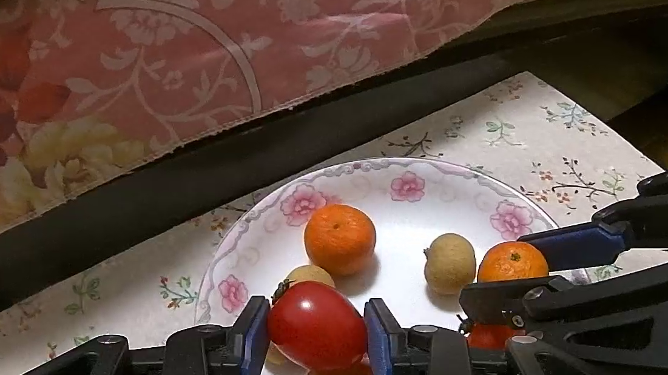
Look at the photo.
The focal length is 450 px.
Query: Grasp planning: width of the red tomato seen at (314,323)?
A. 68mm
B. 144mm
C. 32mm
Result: C.
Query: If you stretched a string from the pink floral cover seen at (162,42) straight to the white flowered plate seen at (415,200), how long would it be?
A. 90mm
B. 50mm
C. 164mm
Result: C.
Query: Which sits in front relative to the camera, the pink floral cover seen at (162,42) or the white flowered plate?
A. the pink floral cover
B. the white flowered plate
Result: A.
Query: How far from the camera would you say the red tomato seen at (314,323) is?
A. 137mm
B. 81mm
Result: A.
